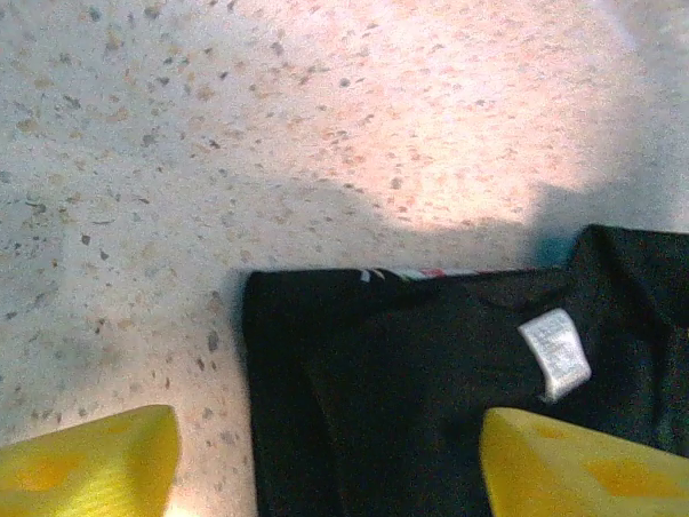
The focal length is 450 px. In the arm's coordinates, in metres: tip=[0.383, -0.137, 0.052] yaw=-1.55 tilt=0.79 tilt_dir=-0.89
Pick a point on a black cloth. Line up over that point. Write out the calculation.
Black cloth: at (377, 373)
Going straight down, the gripper lands at: (242, 386)
Offset right in the image ≈ 0.028 m
Offset up in the image ≈ 0.004 m
Image right, in the arm's axes = (cos(yaw), sin(yaw)) = (cos(-1.55), sin(-1.55)) = (0.021, -1.000)
Image up, in the arm's axes = (-sin(yaw), cos(yaw)) = (1.000, 0.021)
Move = offset right * image right + offset up * image up = 0.028 * (0.021, -1.000) + 0.004 * (1.000, 0.021) = (0.005, -0.028) m
Goal = tip + move = (0.383, -0.137) + (0.005, -0.028) = (0.388, -0.165) m
Length of the move = sqrt(0.005^2 + (-0.028)^2) = 0.028 m
Lined up before the move (within 0.02 m)? 0.028 >= 0.02, so no
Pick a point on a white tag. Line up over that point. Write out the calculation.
White tag: at (550, 335)
Going straight down, the gripper lands at: (242, 386)
Offset right in the image ≈ 0.103 m
Offset up in the image ≈ 0.008 m
Image right, in the arm's axes = (cos(yaw), sin(yaw)) = (cos(-1.55), sin(-1.55)) = (0.021, -1.000)
Image up, in the arm's axes = (-sin(yaw), cos(yaw)) = (1.000, 0.021)
Move = offset right * image right + offset up * image up = 0.103 * (0.021, -1.000) + 0.008 * (1.000, 0.021) = (0.010, -0.103) m
Goal = tip + move = (0.383, -0.137) + (0.010, -0.103) = (0.393, -0.240) m
Length of the move = sqrt(0.010^2 + (-0.103)^2) = 0.103 m
Lined up before the move (within 0.02 m)? 0.103 >= 0.02, so no
